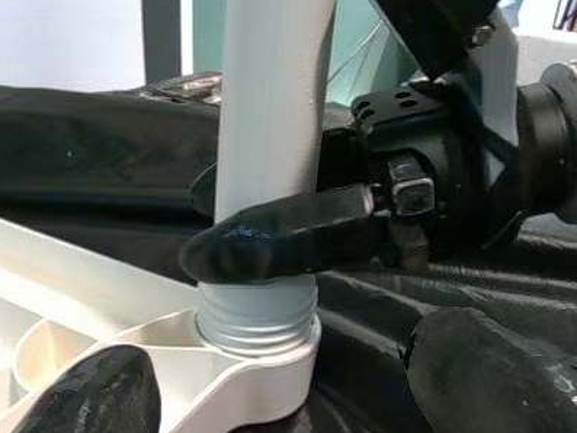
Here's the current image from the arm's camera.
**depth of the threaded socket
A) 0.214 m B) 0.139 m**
A

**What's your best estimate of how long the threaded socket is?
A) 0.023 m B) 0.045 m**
B

